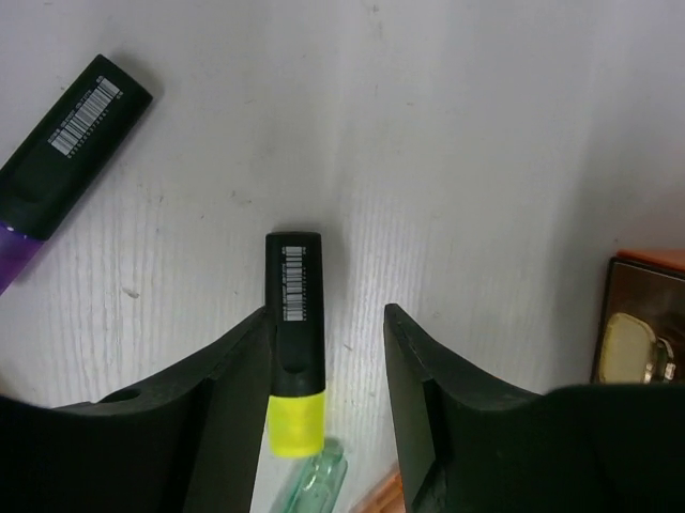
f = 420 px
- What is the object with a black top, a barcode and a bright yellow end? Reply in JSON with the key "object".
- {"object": "highlighter"}
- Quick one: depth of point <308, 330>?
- I'd estimate 18.5 centimetres.
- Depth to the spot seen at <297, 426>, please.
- I'd estimate 19.1 centimetres.
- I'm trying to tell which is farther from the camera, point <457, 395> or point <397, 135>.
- Point <397, 135>.
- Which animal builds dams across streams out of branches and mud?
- The beaver
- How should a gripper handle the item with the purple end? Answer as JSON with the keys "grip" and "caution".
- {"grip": "line the fingers up with its slanted long sides and close them gently around the middle", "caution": "avoid pulling on the ends, so the cap does not come off"}
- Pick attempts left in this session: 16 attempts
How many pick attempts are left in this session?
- 16 attempts
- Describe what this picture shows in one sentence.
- A dark two-fingered gripper is over a pale surface with a black and yellow highlighter between its fingers, a black and purple one at the upper left, and a few partly visible items near the edges.
